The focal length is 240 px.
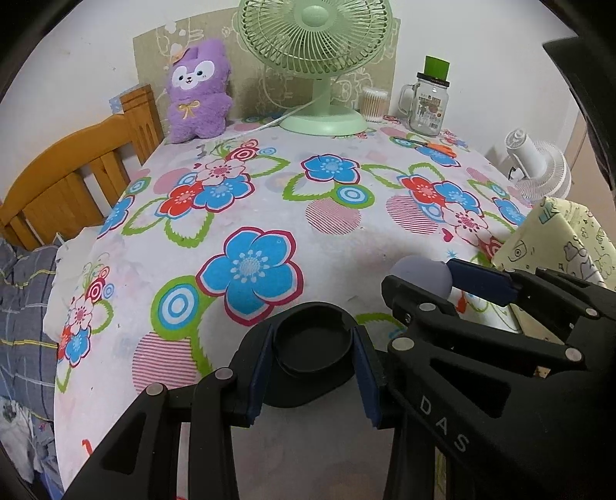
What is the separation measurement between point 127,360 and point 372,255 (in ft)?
0.710

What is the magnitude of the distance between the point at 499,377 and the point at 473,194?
324mm

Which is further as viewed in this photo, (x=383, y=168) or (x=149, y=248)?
(x=383, y=168)

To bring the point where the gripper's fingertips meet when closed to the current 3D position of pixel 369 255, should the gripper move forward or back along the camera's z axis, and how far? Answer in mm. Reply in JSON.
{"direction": "forward", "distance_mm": 64}

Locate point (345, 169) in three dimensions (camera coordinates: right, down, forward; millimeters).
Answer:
(45, -128, 283)

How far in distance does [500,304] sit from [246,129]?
464 millimetres

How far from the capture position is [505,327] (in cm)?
15.0

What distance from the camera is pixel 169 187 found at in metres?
0.263

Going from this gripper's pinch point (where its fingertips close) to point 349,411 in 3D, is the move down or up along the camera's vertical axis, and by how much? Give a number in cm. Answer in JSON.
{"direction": "down", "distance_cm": 5.0}

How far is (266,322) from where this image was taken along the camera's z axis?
115mm

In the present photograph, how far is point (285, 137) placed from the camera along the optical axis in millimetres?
349

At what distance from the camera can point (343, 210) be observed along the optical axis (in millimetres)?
229

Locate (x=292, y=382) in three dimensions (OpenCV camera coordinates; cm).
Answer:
(-0.9, 5.7, 10.9)

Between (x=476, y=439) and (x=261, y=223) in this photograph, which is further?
(x=261, y=223)

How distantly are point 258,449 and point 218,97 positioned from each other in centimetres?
49.3

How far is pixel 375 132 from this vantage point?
383 mm

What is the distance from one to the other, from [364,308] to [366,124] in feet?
1.280

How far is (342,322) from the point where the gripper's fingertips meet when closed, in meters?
0.019

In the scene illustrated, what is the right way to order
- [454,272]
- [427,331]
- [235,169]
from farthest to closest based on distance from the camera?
[235,169] → [454,272] → [427,331]

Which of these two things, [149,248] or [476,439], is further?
[149,248]

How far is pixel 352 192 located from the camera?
0.250 meters

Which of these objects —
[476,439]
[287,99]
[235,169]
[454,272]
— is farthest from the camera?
[287,99]

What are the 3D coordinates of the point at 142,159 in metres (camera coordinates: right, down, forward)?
(-0.393, -0.256, 0.406)

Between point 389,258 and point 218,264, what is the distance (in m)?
0.143

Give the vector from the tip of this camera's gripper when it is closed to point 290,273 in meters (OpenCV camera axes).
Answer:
(-0.015, -0.031, 0.051)

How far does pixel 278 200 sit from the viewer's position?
0.238 m

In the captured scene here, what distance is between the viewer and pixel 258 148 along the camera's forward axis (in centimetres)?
32.4
